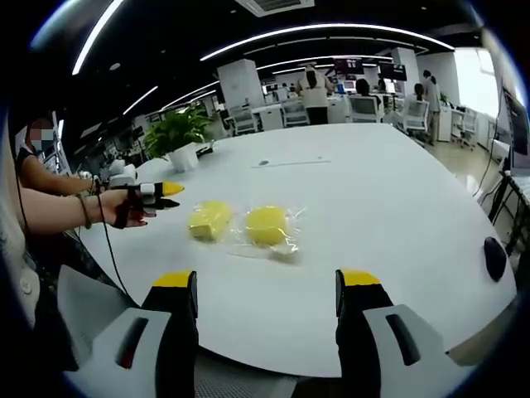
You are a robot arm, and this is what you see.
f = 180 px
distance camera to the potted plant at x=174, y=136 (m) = 0.708
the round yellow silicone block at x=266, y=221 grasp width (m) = 0.074
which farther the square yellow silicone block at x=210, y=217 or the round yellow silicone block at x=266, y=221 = square yellow silicone block
